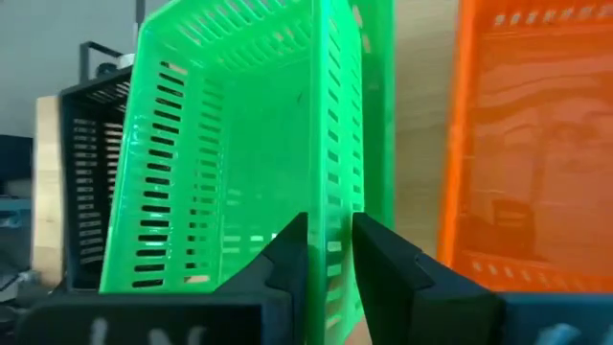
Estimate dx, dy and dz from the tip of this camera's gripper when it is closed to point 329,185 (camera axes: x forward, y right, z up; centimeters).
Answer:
(-2.1, -0.4, 1.4)

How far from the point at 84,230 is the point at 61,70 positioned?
2.192m

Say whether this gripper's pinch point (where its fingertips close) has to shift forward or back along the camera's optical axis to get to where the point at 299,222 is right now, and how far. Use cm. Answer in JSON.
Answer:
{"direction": "back", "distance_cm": 2.1}

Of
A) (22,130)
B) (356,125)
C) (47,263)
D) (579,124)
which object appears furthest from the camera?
(22,130)

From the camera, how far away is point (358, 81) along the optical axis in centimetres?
12.9

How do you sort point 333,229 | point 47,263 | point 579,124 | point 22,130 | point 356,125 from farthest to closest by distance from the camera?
point 22,130
point 47,263
point 579,124
point 356,125
point 333,229

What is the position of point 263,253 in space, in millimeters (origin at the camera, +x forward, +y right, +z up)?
(70, -10, -19)

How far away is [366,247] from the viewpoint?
82 mm

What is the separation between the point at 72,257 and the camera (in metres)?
0.238

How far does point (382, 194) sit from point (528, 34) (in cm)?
11.6

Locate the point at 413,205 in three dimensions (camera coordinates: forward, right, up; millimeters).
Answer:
(188, 66, -21)

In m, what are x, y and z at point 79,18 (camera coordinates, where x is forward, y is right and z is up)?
(1.819, -1.357, 0.911)

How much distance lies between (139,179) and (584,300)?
6.79 inches

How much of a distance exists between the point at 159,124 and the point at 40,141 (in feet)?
2.031

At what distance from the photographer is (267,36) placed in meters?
0.172

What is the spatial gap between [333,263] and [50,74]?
2.521 m

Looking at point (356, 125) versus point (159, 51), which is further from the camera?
point (159, 51)

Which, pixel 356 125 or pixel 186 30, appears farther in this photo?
pixel 186 30

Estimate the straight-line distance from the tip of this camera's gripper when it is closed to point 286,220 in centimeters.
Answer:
6.4

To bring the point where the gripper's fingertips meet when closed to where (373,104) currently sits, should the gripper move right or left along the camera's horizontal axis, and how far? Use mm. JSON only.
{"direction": "right", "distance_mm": 20}

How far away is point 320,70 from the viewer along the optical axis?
0.090 meters

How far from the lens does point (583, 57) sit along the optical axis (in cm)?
15.1

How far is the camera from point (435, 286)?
2.23 inches

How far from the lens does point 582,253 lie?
5.90 inches

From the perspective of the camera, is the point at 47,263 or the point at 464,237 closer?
the point at 464,237

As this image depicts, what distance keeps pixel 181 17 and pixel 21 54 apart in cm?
269.6

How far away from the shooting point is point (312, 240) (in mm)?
81
